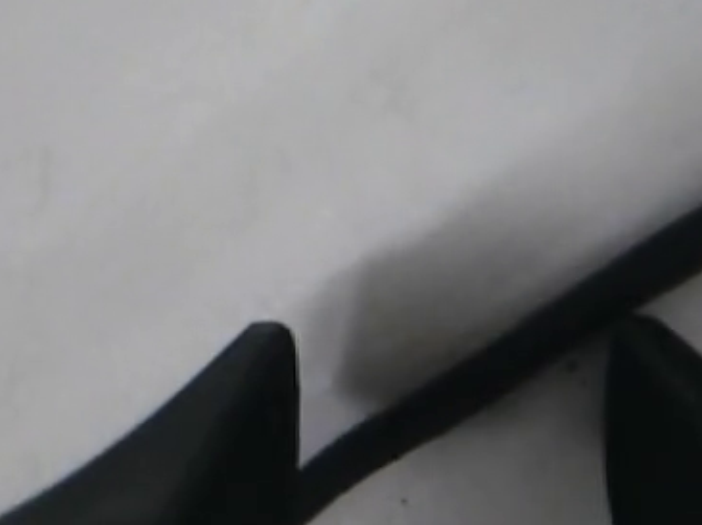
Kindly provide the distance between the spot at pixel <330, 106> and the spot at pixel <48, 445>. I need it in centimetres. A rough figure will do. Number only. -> 7
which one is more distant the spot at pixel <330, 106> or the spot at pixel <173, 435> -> spot at pixel <330, 106>
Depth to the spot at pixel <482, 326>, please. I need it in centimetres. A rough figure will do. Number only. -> 13
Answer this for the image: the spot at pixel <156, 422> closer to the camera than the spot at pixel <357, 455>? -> Yes.
